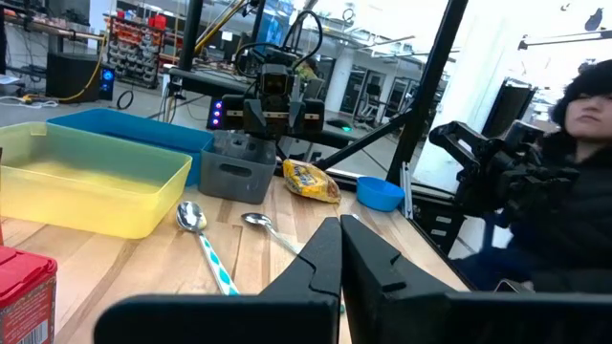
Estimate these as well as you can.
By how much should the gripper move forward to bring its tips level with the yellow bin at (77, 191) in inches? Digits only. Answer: 9.0
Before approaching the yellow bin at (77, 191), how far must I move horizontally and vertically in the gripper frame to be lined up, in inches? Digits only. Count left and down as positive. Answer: [11.0, 3.3]
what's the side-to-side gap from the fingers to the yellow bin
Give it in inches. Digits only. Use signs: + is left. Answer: 11.0
